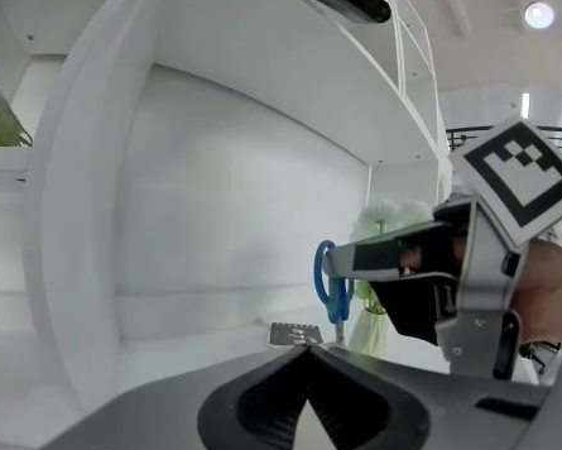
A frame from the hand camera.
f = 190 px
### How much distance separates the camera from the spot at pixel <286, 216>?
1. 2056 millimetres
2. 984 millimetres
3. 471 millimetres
3.

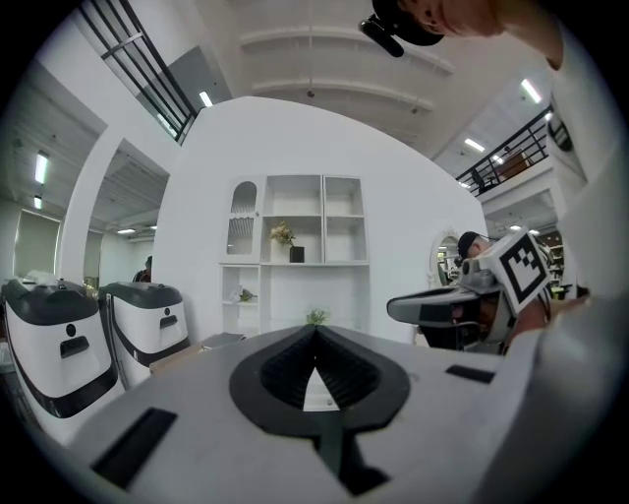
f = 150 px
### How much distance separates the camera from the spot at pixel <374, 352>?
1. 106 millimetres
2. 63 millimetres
2.

